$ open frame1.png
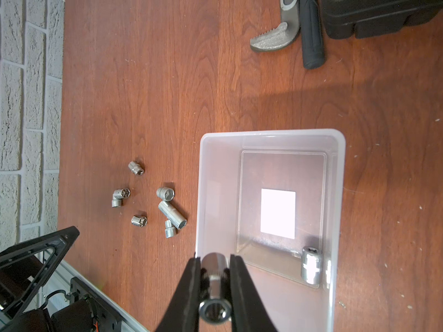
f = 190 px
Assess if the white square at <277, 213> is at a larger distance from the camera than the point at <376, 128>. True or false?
true

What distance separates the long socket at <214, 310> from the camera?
6.4 cm

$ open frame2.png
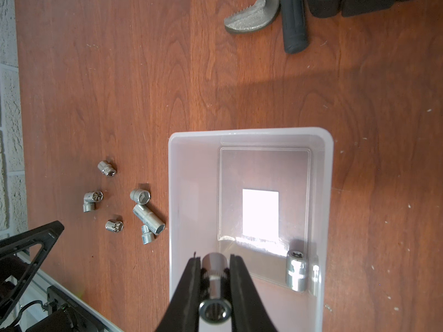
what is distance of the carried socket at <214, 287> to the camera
7.3 cm

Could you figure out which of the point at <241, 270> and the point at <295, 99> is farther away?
the point at <295, 99>

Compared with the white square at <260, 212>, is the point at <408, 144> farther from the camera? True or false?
false

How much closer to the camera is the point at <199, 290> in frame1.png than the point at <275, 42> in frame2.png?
10.6 cm

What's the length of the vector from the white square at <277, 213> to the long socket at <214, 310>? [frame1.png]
15.1 cm

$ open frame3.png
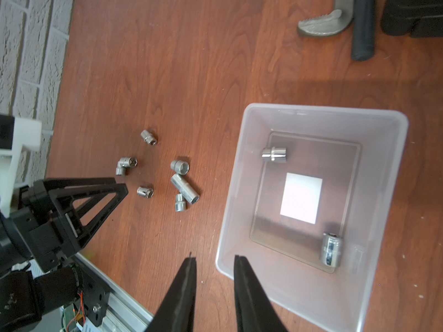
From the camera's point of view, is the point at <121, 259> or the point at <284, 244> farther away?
the point at <121, 259>

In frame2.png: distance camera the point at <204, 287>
7.5 cm

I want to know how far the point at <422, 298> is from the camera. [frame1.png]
15.1 cm

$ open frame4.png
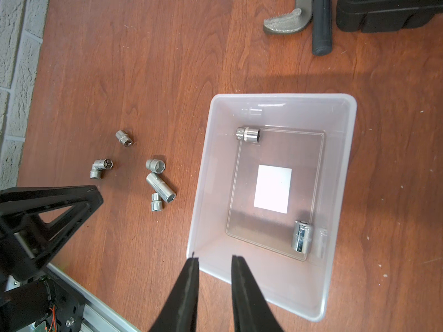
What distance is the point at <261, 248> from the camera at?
21.0 cm

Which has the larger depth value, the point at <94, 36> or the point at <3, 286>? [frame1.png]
the point at <94, 36>

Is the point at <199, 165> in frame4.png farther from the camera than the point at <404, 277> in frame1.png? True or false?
true

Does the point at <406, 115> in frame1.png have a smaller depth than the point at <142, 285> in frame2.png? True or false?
true

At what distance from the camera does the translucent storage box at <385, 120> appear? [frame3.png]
12.9 cm

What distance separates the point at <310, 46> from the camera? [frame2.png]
15.8 cm

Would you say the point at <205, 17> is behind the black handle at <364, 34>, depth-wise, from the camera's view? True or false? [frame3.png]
true

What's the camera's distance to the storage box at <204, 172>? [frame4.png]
16.9 cm

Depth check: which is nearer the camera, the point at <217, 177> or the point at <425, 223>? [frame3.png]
the point at <425, 223>

